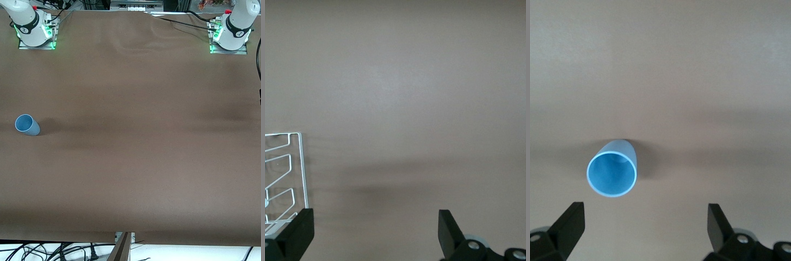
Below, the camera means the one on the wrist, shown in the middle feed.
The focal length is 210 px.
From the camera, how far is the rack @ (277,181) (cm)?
53.1 cm from the camera.

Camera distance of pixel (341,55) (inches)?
I'd say 20.3 in.

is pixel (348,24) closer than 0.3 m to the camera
No

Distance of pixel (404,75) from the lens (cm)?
52.4 cm or so.

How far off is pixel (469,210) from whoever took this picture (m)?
It's about 0.550 m away.

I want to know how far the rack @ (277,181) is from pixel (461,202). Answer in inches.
Just about 18.8 in.

